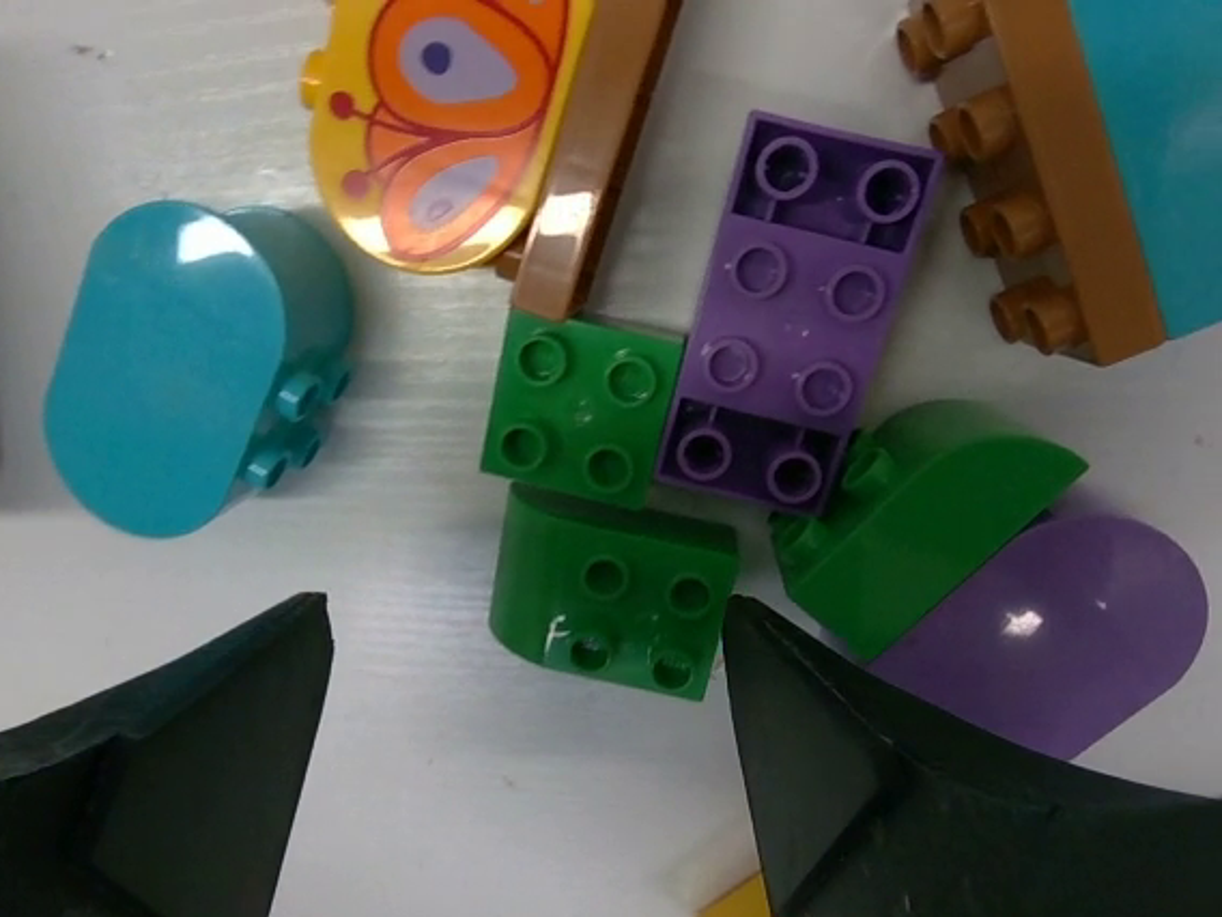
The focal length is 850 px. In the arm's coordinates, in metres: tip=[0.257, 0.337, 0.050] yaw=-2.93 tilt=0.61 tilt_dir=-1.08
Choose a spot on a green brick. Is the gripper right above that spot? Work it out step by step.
Green brick: pixel (607, 593)
Going straight down, the gripper lands at: (541, 589)
Error right in the picture ≈ 0.013 m
Error up in the picture ≈ 0.001 m
Picture right, in the arm's axes = (cos(yaw), sin(yaw)) = (cos(-2.93), sin(-2.93)) = (-0.978, -0.210)
Picture up, in the arm's axes = (-sin(yaw), cos(yaw)) = (0.210, -0.978)
Move = error right · picture right + error up · picture up = 0.013 · (-0.978, -0.210) + 0.001 · (0.210, -0.978) = (-0.013, -0.004) m
Target = tip + move = (0.257, 0.337) + (-0.013, -0.004) = (0.244, 0.333) m
Length of the move = √((-0.013)² + (-0.004)²) = 0.014 m
Lined up (within 0.02 m)? 0.014 < 0.02, so yes
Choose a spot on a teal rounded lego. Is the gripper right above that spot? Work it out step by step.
Teal rounded lego: pixel (201, 367)
Going straight down, the gripper lands at: (541, 589)
Error right in the picture ≈ -0.057 m
Error up in the picture ≈ 0.044 m
Picture right, in the arm's axes = (cos(yaw), sin(yaw)) = (cos(-2.93), sin(-2.93)) = (-0.978, -0.210)
Picture up, in the arm's axes = (-sin(yaw), cos(yaw)) = (0.210, -0.978)
Move = error right · picture right + error up · picture up = -0.057 · (-0.978, -0.210) + 0.044 · (0.210, -0.978) = (0.065, -0.031) m
Target = tip + move = (0.257, 0.337) + (0.065, -0.031) = (0.322, 0.306) m
Length of the move = √(0.065² + (-0.031)²) = 0.072 m
Lined up (within 0.02 m)? 0.072 ≥ 0.02, so no
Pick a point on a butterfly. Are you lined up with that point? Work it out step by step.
Butterfly: pixel (435, 130)
Going straight down, the gripper lands at: (541, 589)
Error right in the picture ≈ -0.013 m
Error up in the picture ≈ 0.081 m
Picture right, in the arm's axes = (cos(yaw), sin(yaw)) = (cos(-2.93), sin(-2.93)) = (-0.978, -0.210)
Picture up, in the arm's axes = (-sin(yaw), cos(yaw)) = (0.210, -0.978)
Move = error right · picture right + error up · picture up = -0.013 · (-0.978, -0.210) + 0.081 · (0.210, -0.978) = (0.030, -0.076) m
Target = tip + move = (0.257, 0.337) + (0.030, -0.076) = (0.287, 0.261) m
Length of the move = √(0.030² + (-0.076)²) = 0.082 m
Lined up (within 0.02 m)? 0.082 ≥ 0.02, so no
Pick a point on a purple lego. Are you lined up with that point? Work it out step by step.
Purple lego: pixel (827, 209)
Going straight down, the gripper lands at: (541, 589)
Error right in the picture ≈ 0.047 m
Error up in the picture ≈ 0.069 m
Picture right, in the arm's axes = (cos(yaw), sin(yaw)) = (cos(-2.93), sin(-2.93)) = (-0.978, -0.210)
Picture up, in the arm's axes = (-sin(yaw), cos(yaw)) = (0.210, -0.978)
Move = error right · picture right + error up · picture up = 0.047 · (-0.978, -0.210) + 0.069 · (0.210, -0.978) = (-0.031, -0.077) m
Target = tip + move = (0.257, 0.337) + (-0.031, -0.077) = (0.226, 0.260) m
Length of the move = √((-0.031)² + (-0.077)²) = 0.083 m
Lined up (within 0.02 m)? 0.083 ≥ 0.02, so no
